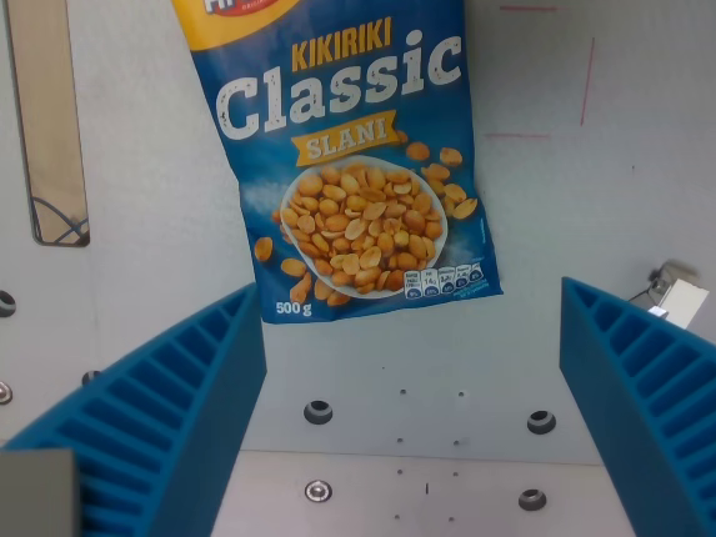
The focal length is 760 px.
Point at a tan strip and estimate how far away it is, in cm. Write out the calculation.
Position in the image: (44, 88)
Edge pixels: (16, 94), (74, 89)
Span in the image = √((74 − 16)² + (94 − 89)²) = 58 px
True span ≈ 3.1 cm
Distance from the camera = focal length × true span / span in the image = 760 × 3.1 / 58 = 40.6 cm
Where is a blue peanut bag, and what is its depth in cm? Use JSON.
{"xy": [356, 125], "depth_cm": 37.4}
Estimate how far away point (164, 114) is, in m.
0.406
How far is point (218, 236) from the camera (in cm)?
43.7
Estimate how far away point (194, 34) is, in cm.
35.7
